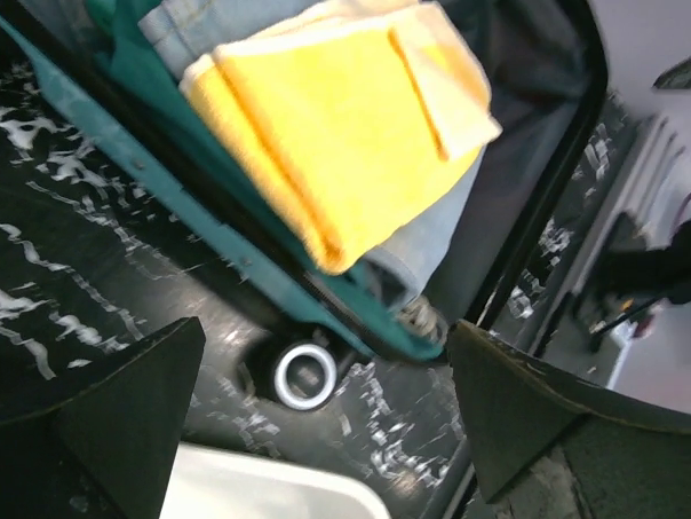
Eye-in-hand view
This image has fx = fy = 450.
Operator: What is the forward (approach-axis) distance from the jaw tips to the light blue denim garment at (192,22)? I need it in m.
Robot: Close to 0.141 m.
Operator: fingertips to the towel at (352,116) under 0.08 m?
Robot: No.
